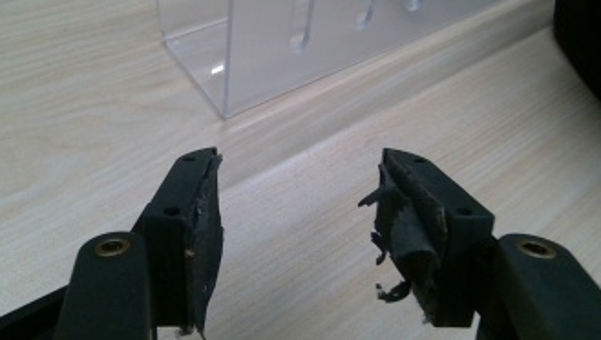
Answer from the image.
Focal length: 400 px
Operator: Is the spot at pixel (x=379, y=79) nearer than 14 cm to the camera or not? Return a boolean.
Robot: false
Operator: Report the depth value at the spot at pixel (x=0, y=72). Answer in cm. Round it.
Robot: about 18 cm
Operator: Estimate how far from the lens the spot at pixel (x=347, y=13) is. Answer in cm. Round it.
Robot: about 18 cm
